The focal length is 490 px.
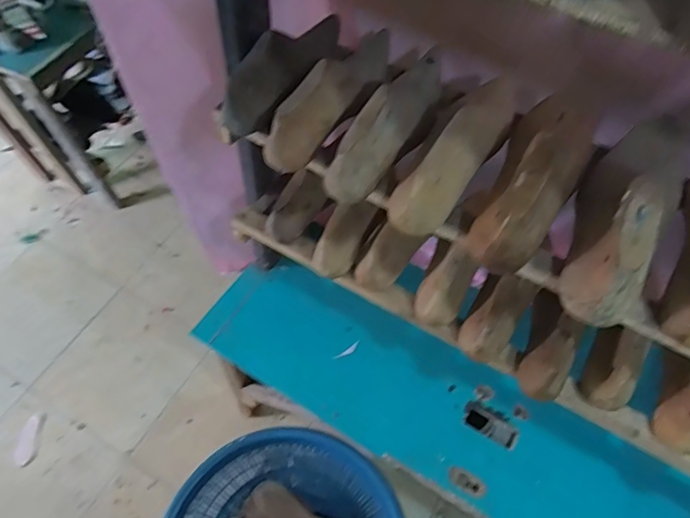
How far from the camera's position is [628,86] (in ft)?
2.087

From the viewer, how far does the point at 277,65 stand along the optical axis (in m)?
0.549

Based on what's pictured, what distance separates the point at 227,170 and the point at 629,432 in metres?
0.696

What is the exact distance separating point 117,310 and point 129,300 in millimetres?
50

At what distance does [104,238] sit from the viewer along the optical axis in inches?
70.66

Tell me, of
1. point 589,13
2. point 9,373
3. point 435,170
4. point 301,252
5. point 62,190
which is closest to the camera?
point 589,13

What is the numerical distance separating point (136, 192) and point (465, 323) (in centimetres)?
164.2

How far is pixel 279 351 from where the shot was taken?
3.003 feet

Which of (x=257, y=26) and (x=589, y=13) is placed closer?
(x=589, y=13)

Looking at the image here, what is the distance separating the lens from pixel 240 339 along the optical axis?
92.1 cm

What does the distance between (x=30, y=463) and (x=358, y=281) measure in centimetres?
129.9

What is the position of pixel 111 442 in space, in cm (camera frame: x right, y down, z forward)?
(-68.3, 53.7, 141.9)

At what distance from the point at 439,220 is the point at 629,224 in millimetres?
160

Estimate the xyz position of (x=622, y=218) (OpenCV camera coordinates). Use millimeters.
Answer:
(229, -33, 401)

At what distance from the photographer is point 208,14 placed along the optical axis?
1.999 feet

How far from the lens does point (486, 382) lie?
2.803ft

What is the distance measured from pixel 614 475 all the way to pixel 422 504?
66.4 cm

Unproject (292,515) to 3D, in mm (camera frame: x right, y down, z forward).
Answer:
(-93, 457, 863)

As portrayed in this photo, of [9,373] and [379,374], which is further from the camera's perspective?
[9,373]

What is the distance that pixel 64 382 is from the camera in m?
1.527

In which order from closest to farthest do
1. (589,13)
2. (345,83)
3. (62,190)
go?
(589,13) < (345,83) < (62,190)

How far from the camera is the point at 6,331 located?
1.608 meters

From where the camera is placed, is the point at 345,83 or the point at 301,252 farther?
the point at 301,252
